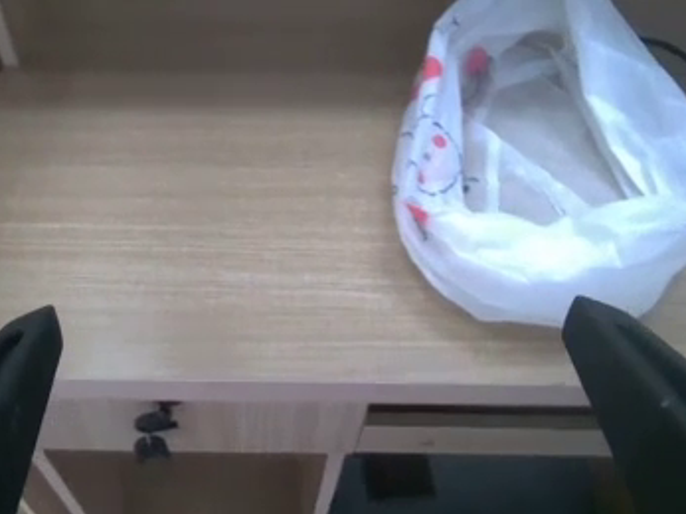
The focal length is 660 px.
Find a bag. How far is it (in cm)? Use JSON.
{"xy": [532, 234], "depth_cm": 40.1}
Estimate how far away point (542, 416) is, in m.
0.51
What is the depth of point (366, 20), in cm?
65.0
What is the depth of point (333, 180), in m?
0.52
